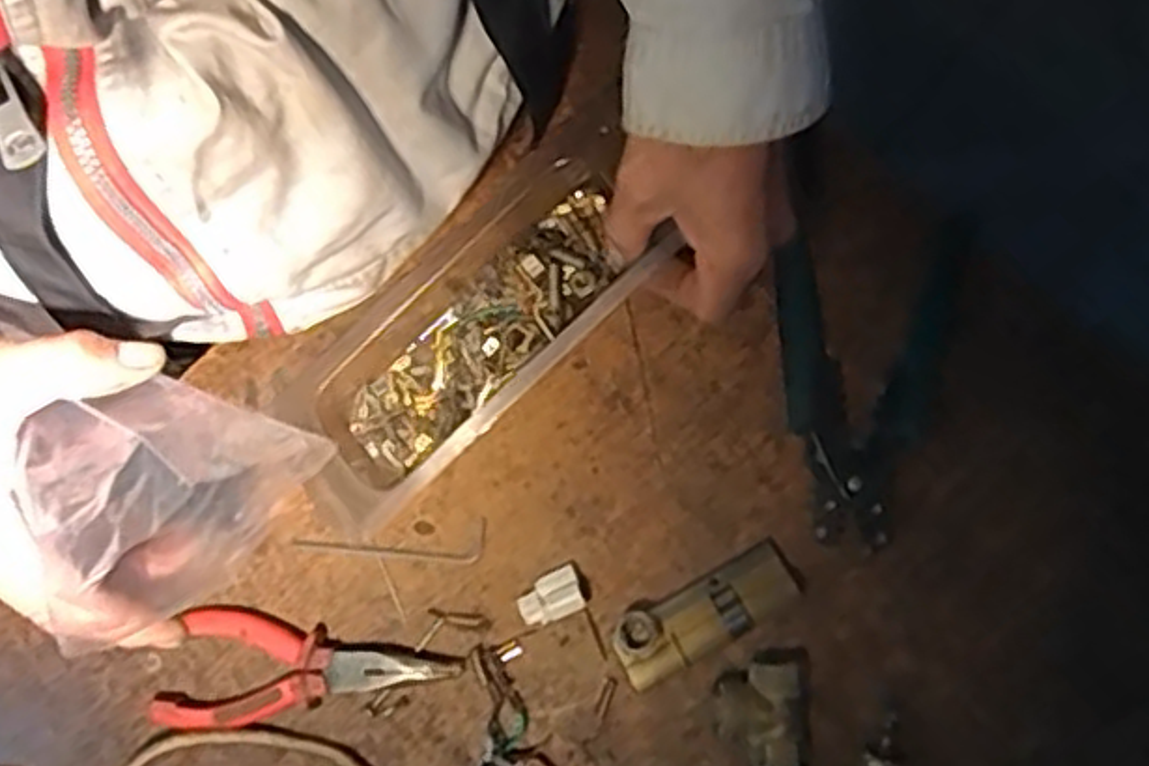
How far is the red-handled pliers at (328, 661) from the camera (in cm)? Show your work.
Opposite edges: (150, 717), (466, 663)
Actual span across the line of sight ≈ 15.1 cm
Span in the image = sqrt((466 - 150)^2 + (717 - 663)^2) = 321 px
Focal length ≈ 1050 px
Distance from the camera = focal length * actual span / span in the image = 1050 * 15.1 / 321 = 49.4 cm
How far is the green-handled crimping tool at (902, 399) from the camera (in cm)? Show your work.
Opposite edges: (957, 220), (822, 540)
Actual span across the line of sight ≈ 17.3 cm
Span in the image = sqrt((957 - 822)^2 + (540 - 220)^2) = 347 px
Distance from the camera = focal length * actual span / span in the image = 1050 * 17.3 / 347 = 52.3 cm
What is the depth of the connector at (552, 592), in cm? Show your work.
Opposite edges: (517, 613), (585, 582)
Actual span across the line of sight ≈ 3.5 cm
Span in the image = sqrt((585 - 517)^2 + (613 - 582)^2) = 75 px
Distance from the camera = focal length * actual span / span in the image = 1050 * 3.5 / 75 = 49.0 cm
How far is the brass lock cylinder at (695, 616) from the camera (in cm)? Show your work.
Opposite edges: (616, 661), (790, 564)
Actual span across the line of sight ≈ 9.3 cm
Span in the image = sqrt((790 - 616)^2 + (661 - 564)^2) = 199 px
Distance from the camera = focal length * actual span / span in the image = 1050 * 9.3 / 199 = 49.1 cm
